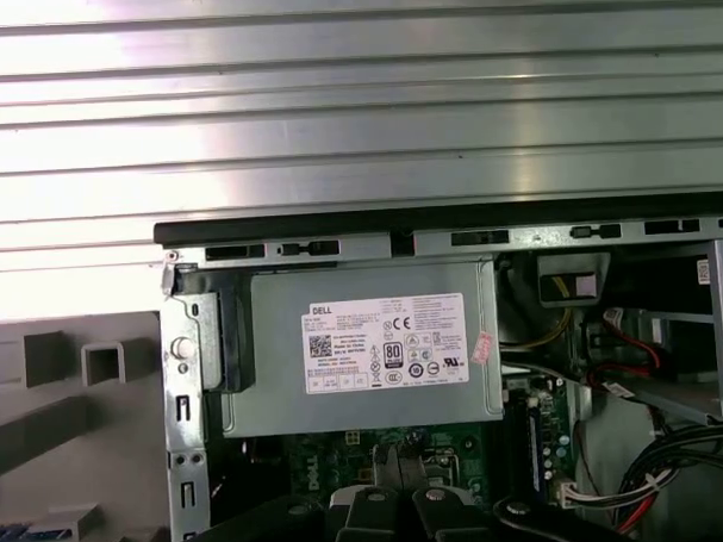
How far from the camera would you say the surface at <63, 197> is? Answer: Close to 381 millimeters.
does the surface at <135, 487> exceed 640 millimeters in distance from the camera Answer: Nope.
Which is closest to the camera between the surface at <568, 368> and the surface at <392, 269>? Answer: I'd say the surface at <392, 269>.
